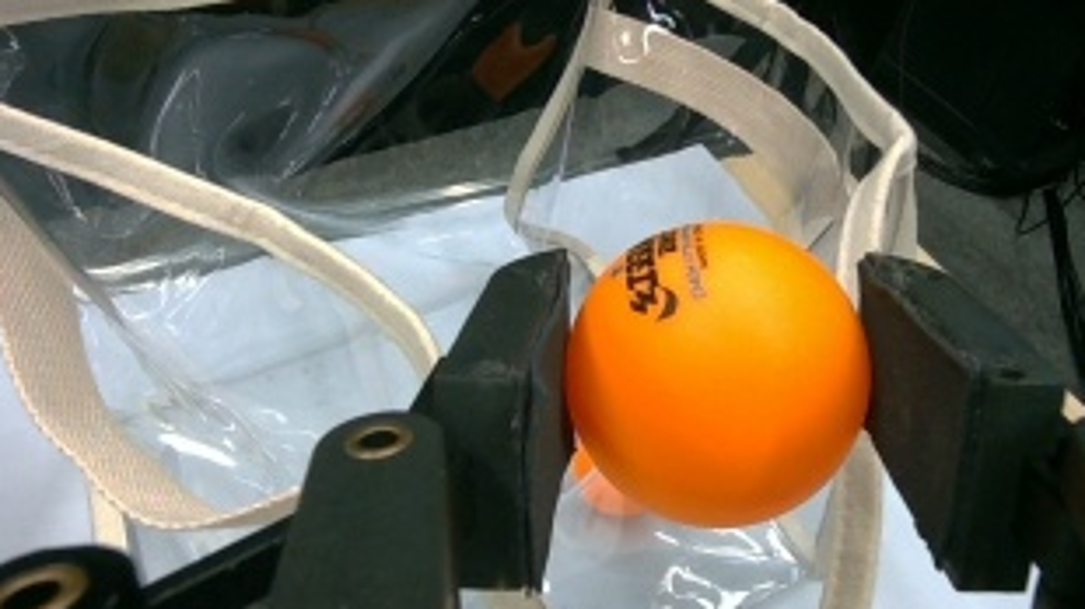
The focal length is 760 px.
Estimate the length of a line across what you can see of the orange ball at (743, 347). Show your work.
Actual size ≈ 3.8 cm
Edges: (610, 481), (823, 268)
Size in pixels = √((823 - 610)² + (481 - 268)²) = 301 px
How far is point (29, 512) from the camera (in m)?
0.30
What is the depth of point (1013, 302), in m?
1.35
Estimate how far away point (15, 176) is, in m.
0.19
